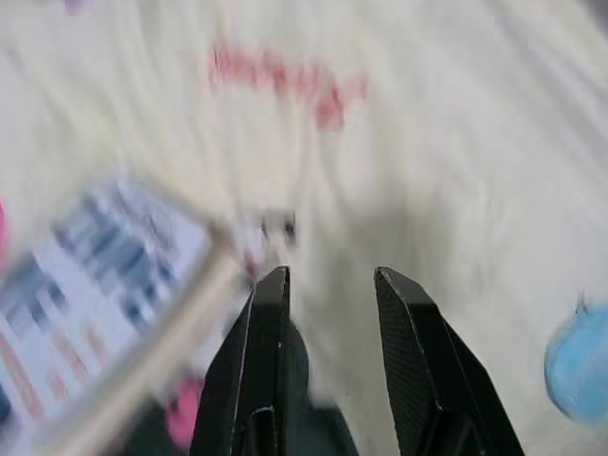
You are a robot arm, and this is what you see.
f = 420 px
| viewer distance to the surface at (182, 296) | 24.4cm. |
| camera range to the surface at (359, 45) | 28.9cm. |
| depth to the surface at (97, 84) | 33.2cm. |
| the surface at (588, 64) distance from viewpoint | 26.2cm. |
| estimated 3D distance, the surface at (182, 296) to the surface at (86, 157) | 14.0cm. |
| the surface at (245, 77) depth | 30.3cm. |
